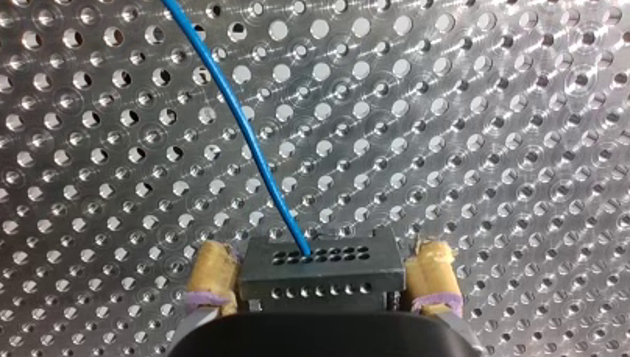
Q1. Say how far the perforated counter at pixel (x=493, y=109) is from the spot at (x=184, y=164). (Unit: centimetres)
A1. That's roughly 17.4cm.

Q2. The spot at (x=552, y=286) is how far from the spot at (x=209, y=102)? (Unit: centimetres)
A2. Best guess: 24.2cm.

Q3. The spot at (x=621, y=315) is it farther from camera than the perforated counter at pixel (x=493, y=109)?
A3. yes

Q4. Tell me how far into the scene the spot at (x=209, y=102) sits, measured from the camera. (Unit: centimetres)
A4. About 24.9cm from the camera.

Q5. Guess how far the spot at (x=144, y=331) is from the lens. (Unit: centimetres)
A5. The depth is 30.1cm.

